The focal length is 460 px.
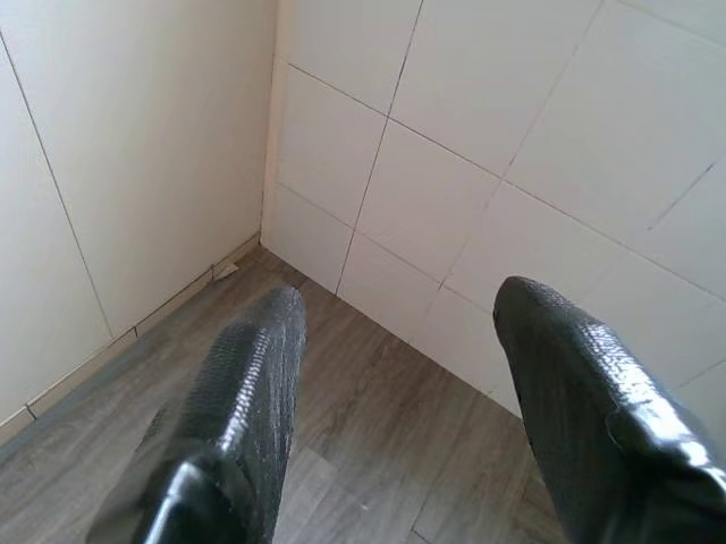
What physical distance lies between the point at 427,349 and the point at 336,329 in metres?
0.199

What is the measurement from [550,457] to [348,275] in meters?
0.910

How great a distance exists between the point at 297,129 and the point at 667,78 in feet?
1.837

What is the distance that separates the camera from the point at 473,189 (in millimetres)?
697

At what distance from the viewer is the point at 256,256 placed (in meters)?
1.071

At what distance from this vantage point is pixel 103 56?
0.499 meters

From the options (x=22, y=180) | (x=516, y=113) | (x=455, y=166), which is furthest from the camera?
(x=455, y=166)

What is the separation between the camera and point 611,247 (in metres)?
0.626

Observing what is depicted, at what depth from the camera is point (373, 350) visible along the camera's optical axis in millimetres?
974

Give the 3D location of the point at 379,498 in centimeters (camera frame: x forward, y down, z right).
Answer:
(78.6, 39.6, 2.8)

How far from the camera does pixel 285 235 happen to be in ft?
3.364

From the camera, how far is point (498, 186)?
0.669 meters

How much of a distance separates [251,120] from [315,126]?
0.115 m

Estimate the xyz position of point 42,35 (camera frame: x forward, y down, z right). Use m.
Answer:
(0.437, -0.220, -0.305)

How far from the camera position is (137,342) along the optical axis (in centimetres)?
85.6

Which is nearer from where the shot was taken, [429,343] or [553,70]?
[553,70]

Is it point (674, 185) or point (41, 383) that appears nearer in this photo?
point (674, 185)

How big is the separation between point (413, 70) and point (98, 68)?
1.271 ft

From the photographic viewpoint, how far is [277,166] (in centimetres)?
90.6

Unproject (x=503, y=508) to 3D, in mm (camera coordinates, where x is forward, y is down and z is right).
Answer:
(830, 437, 254)

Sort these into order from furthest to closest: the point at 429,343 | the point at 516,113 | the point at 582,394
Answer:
1. the point at 429,343
2. the point at 516,113
3. the point at 582,394

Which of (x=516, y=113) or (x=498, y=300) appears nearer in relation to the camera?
(x=498, y=300)

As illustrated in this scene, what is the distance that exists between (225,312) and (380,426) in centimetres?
38.6
